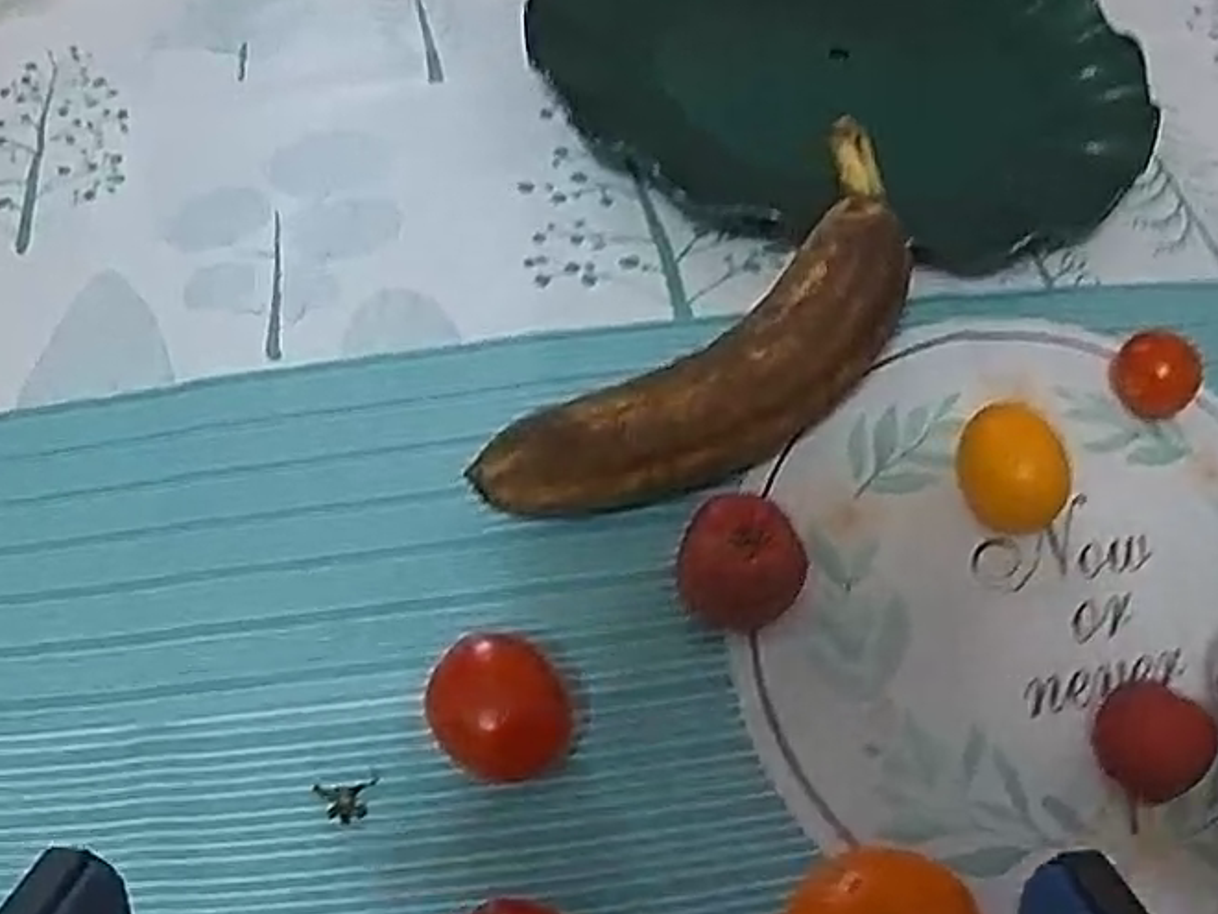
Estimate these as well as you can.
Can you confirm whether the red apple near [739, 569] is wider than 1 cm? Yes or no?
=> Yes
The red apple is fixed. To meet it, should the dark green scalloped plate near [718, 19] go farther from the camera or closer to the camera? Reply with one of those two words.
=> Closer
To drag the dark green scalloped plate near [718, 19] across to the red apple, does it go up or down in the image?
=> Down
